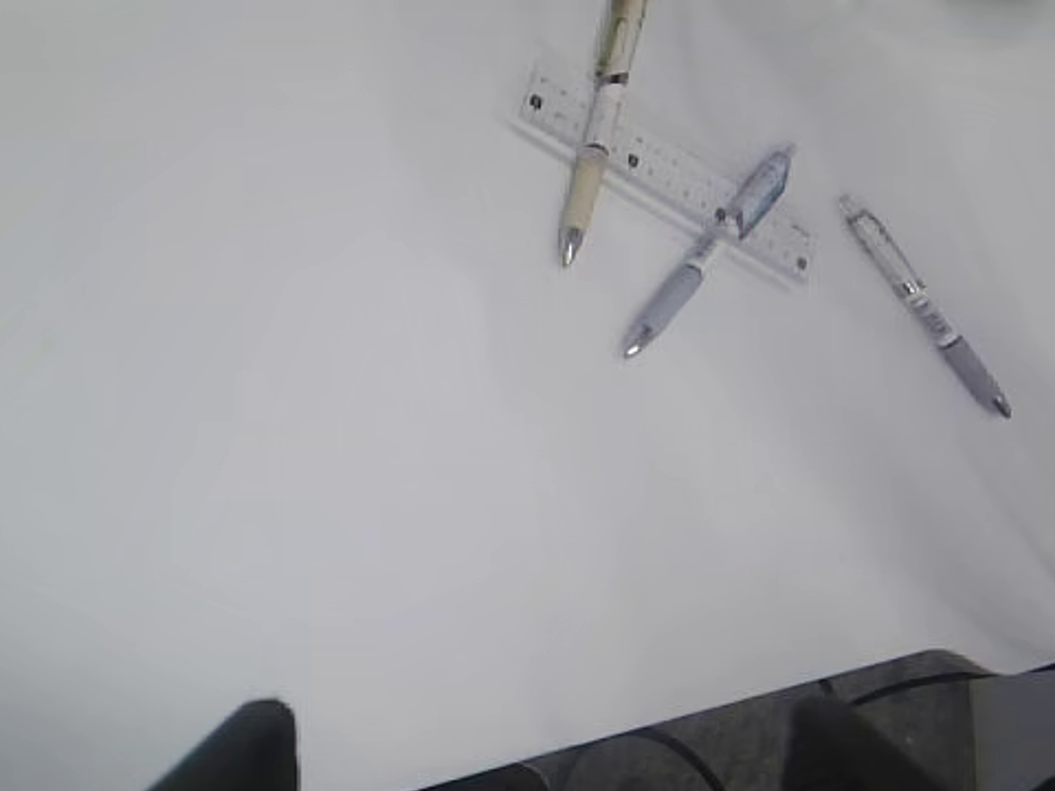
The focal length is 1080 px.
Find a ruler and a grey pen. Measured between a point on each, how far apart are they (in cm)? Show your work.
Ruler: pixel (662, 176), depth ≈ 50.1 cm
Grey pen: pixel (862, 220), depth ≈ 55.9 cm
Difference in the image plane ≈ 11.0 cm
Depth difference = 55.9 - 50.1 = 5.8 cm
Total distance = √(difference in the image plane² + depth difference²) = √(11.0² + 5.8²) = 12.4 cm
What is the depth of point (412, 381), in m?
0.43
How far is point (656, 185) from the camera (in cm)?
49.8
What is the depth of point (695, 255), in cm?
50.8
